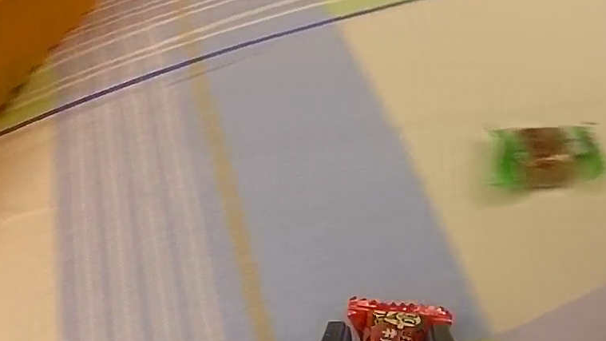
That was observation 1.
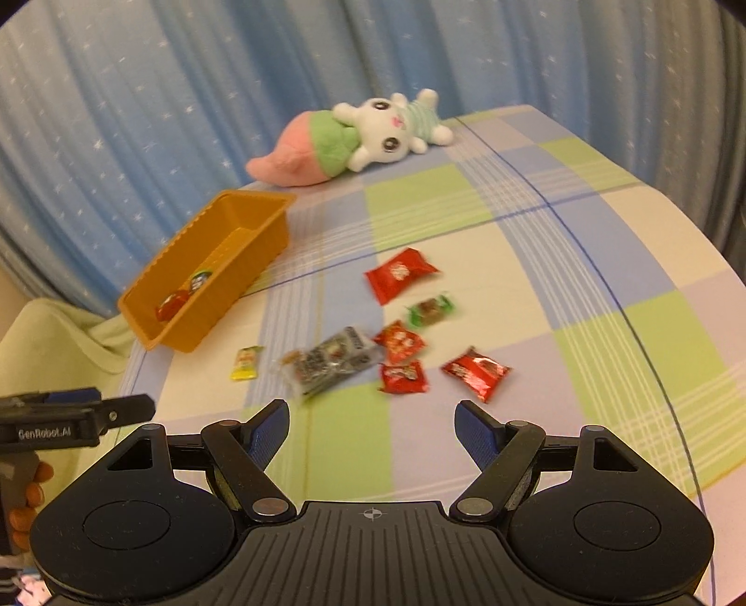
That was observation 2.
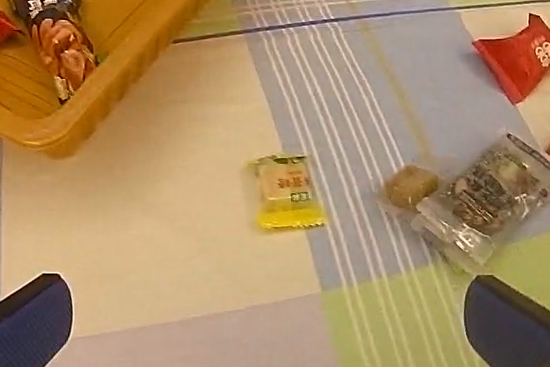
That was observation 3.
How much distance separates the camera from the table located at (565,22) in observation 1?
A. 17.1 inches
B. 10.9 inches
B

